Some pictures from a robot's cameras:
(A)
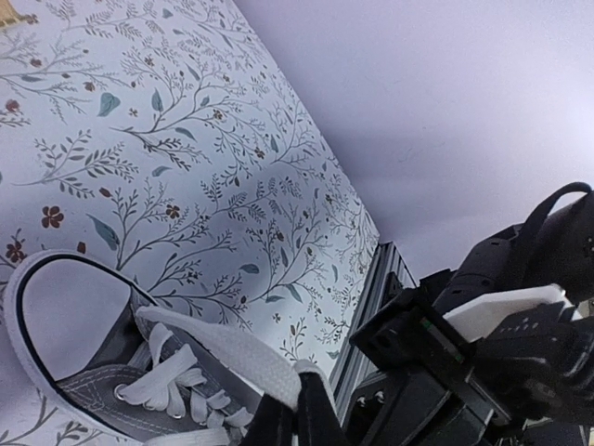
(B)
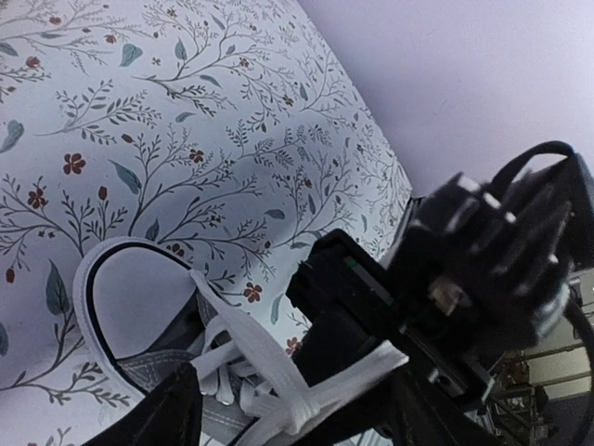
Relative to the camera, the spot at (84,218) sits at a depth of 171mm.
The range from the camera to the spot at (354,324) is 107mm.
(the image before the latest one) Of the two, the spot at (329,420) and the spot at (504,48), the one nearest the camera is the spot at (329,420).
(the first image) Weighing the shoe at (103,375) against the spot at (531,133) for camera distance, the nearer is the shoe at (103,375).
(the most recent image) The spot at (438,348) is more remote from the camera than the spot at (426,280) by 41mm.
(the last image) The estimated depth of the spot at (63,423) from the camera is 119mm.
